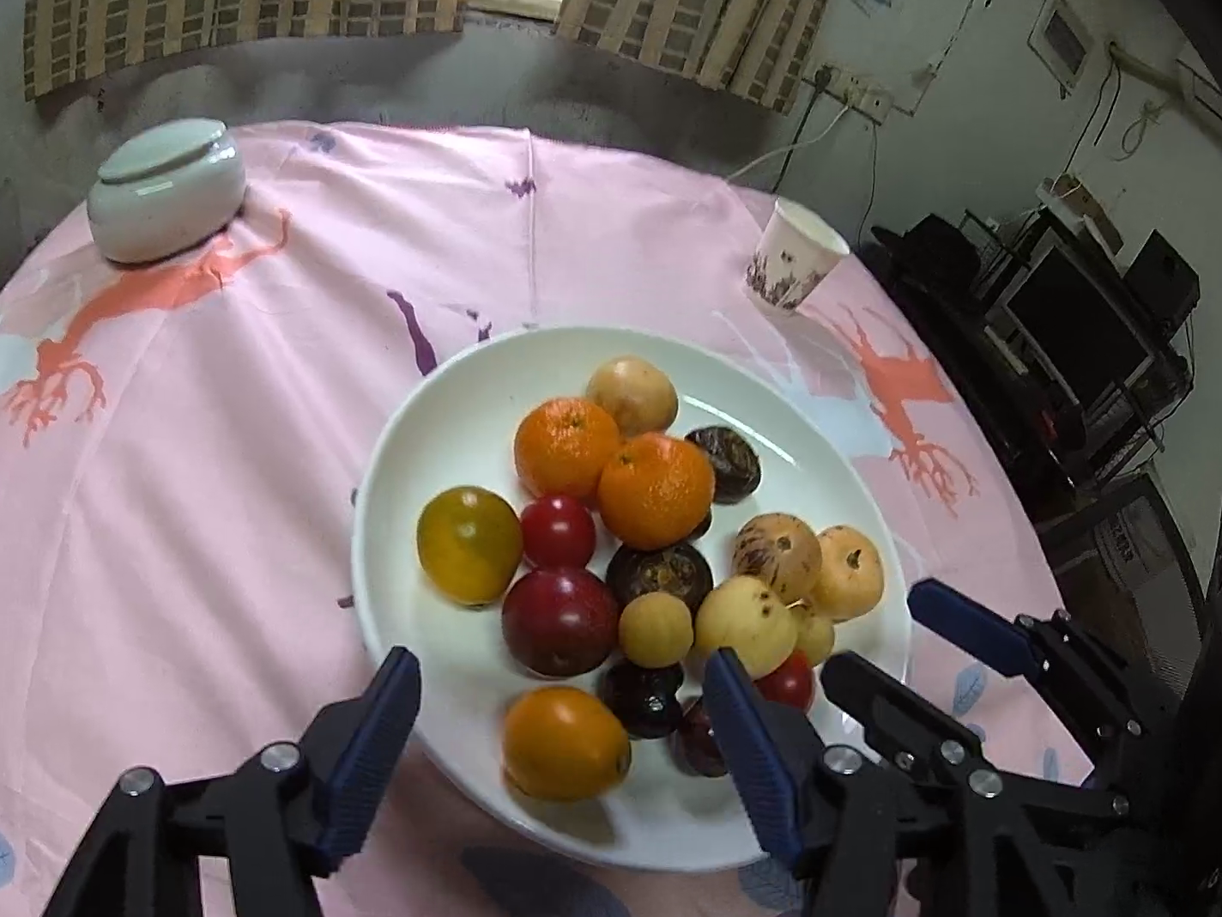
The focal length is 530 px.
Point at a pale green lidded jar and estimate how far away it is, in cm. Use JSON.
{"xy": [167, 188], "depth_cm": 23.5}
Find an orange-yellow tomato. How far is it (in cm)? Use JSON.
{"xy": [566, 743], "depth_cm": 14.7}
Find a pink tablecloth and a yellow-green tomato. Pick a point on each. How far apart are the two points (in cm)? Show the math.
Pink tablecloth: pixel (174, 574), depth ~ 17.7 cm
Yellow-green tomato: pixel (468, 544), depth ~ 17.7 cm
Gap in the image plane ~ 13.0 cm
Depth gap = 17.7 - 17.7 = 0.0 cm
Distance = sqrt(gap in the image plane**2 + depth gap**2) = sqrt(13.0**2 + 0.0**2) = 13.0 cm
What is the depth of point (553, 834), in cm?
13.7
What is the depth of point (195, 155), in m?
0.240
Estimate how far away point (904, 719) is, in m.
0.106
